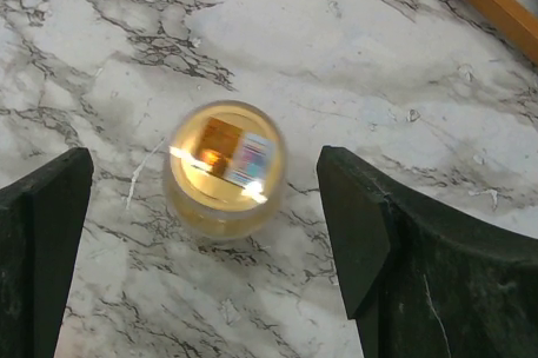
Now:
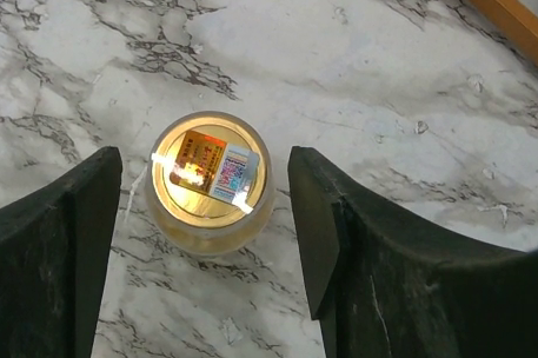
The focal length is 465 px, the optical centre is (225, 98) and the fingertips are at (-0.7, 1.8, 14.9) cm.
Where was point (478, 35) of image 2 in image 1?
[468, 27]
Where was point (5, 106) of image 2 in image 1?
[11, 99]
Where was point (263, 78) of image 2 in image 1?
[259, 69]
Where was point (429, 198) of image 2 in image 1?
[421, 183]
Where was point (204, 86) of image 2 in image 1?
[202, 78]
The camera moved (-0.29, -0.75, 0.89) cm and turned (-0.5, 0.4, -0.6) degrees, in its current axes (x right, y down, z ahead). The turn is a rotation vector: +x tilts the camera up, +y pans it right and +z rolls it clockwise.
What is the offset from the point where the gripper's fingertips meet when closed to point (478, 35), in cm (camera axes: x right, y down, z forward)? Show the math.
Match in image 1: (468, 27)
Lens distortion: small
Corrected for the turn = (468, 27) rotated by (0.5, -0.4, 0.6) degrees = (465, 26)
Shift in x = 465 - 478 = -13 px
Pixels from centre = 465 - 225 = 240 px
Depth = (focal length * move right - pixels from centre * move ahead) / shift = (465 * (-0.29) - 240 * 0.89) / (-13) = (-134.85 - 213.6) / (-13) = -348.45 / (-13) = 26.8 cm
Right of the camera = (x - centre x) * depth / focal length = (478 - 225) * 26.8 / 465 = 14.6 cm
Down from the camera = (y - centre y) * depth / focal length = (35 - 98) * 26.8 / 465 = -3.6 cm
Offset = (right, down, depth) - fingertips = (14.6, -3.6, 26.8) - (-0.7, 1.8, 14.9) = (15.3, -5.4, 11.9) cm
Would closing now pinch that exact spot? no
